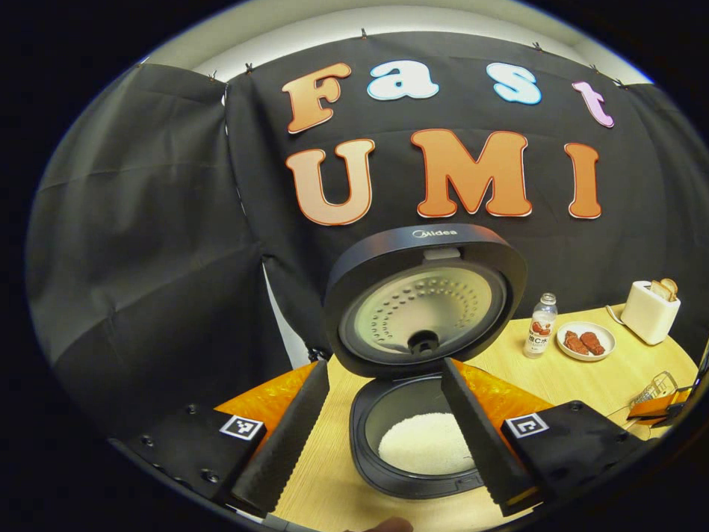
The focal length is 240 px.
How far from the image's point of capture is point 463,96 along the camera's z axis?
1.606 ft

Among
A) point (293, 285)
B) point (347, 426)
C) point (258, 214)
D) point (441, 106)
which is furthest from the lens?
point (293, 285)

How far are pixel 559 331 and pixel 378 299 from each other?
659mm

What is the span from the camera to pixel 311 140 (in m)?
0.707

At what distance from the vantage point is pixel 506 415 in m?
0.065

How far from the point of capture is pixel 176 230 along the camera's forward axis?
1.810 feet

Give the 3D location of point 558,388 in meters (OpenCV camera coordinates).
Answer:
(0.443, 0.312, 0.313)

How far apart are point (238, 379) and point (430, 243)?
845 mm

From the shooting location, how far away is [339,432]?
0.378 m

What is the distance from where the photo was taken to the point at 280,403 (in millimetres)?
92

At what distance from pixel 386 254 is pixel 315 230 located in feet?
2.195

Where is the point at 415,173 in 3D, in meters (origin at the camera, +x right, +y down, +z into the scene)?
(0.173, -0.307, 0.631)

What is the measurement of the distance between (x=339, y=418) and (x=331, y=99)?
1.051 m

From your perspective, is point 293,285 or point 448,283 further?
point 293,285

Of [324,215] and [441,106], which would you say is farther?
[324,215]

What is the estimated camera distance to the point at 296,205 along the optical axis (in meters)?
0.836

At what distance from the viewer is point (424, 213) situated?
2.160ft

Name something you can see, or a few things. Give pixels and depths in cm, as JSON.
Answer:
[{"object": "rice cooker", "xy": [418, 444], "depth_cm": 26.4}]
